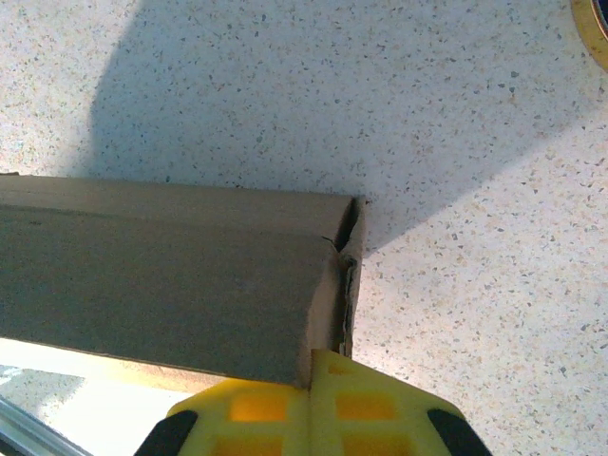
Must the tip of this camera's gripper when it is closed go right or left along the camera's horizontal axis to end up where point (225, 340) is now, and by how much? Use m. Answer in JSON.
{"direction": "left", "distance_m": 0.019}

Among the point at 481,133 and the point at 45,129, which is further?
the point at 45,129

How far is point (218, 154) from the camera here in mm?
286

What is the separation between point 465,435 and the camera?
2.22 inches

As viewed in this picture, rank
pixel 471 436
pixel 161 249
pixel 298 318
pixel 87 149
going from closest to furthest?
1. pixel 471 436
2. pixel 298 318
3. pixel 161 249
4. pixel 87 149

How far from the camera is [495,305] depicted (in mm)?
248

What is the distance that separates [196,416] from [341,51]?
9.69 inches

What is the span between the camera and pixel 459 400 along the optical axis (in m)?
0.264

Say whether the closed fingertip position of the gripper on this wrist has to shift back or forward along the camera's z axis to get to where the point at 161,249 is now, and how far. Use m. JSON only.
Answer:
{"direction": "forward", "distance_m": 0.027}

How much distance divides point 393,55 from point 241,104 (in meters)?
0.112

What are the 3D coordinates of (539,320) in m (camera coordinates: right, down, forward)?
(0.153, 0.058, 0.242)

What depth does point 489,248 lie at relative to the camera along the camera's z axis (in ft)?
0.799

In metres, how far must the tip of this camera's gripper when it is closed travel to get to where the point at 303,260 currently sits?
0.032

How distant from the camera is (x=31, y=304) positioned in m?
0.095

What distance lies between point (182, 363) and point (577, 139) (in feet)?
0.826

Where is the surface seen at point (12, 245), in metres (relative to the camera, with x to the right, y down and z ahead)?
(-0.099, 0.005, 0.124)

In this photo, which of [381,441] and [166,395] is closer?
[381,441]

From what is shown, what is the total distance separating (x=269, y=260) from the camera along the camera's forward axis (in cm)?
11.1

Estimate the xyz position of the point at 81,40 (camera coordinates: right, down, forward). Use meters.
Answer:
(-0.185, -0.158, 0.304)

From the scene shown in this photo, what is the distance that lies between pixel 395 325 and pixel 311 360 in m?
0.200

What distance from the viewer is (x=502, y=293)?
0.246 meters

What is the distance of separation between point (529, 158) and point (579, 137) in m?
0.029

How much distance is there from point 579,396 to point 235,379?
0.883 feet

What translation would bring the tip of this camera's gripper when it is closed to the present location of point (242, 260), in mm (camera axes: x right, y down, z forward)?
(-20, -26, 19)

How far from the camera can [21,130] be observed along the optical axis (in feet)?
1.101

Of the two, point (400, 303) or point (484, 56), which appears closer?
point (484, 56)

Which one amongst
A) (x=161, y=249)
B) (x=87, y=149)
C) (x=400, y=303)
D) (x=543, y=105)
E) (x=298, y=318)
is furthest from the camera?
(x=87, y=149)
